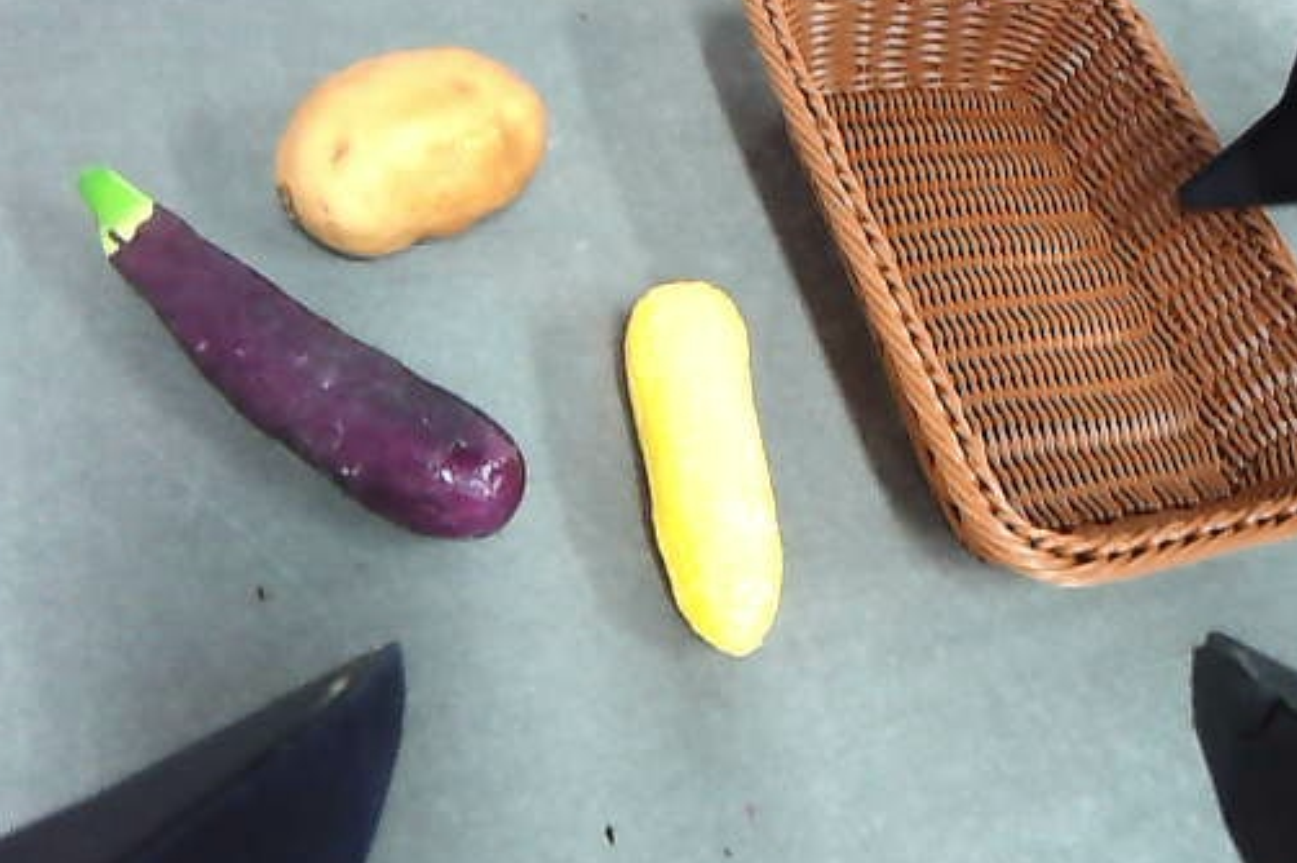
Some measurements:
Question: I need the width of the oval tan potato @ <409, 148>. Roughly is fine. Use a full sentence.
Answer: The width of the oval tan potato @ <409, 148> is 62 mm.

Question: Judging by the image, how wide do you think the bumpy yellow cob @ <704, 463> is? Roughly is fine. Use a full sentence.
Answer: The real width of the bumpy yellow cob @ <704, 463> is roughly 41 mm.

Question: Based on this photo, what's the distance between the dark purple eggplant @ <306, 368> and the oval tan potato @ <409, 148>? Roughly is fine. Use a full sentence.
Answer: The estimated distance from the oval tan potato @ <409, 148> to the dark purple eggplant @ <306, 368> is 85 mm.

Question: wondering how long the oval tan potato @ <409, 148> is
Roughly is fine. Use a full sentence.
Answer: At full length, the oval tan potato @ <409, 148> measures close to 94 mm.

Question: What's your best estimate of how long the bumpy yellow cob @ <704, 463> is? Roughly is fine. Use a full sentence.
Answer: The longest visible dimension of the bumpy yellow cob @ <704, 463> is 132 mm.

